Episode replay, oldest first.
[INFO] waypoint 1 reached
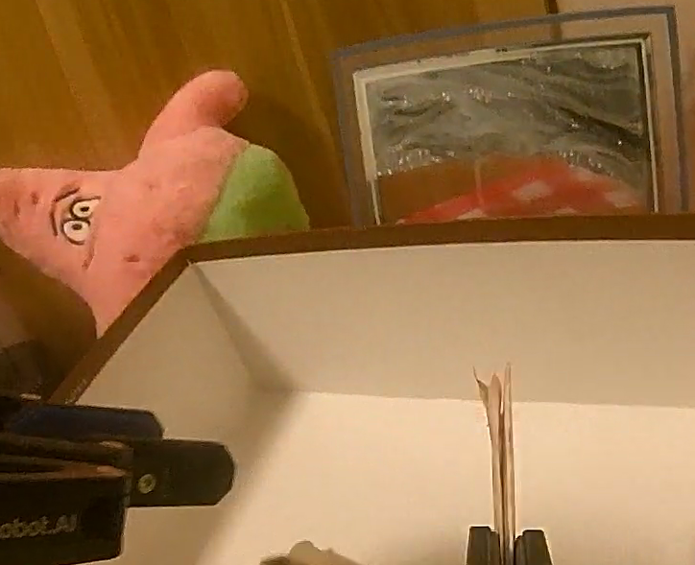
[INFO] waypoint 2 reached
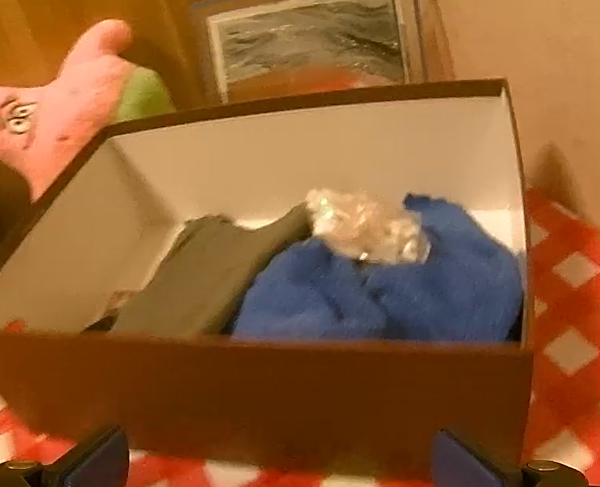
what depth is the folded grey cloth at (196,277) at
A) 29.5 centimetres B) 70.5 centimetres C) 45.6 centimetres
C

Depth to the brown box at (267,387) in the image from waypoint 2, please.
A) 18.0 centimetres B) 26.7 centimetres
B

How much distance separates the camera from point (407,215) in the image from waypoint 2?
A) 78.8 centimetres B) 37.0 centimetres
B

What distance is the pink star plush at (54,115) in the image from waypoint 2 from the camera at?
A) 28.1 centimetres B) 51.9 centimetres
B

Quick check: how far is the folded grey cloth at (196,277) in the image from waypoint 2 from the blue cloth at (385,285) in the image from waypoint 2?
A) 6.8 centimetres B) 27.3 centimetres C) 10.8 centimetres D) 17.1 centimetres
D

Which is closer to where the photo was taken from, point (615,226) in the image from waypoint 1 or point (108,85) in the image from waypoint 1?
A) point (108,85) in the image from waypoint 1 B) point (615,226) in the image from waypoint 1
B

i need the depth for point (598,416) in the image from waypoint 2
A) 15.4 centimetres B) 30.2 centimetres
B

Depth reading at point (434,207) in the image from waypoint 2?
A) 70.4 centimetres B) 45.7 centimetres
B

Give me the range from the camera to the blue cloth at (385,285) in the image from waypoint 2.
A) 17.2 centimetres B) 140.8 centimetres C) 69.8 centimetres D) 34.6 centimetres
D

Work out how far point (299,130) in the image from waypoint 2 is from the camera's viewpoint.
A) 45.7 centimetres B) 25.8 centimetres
A

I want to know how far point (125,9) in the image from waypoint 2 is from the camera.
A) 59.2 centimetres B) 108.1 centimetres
A

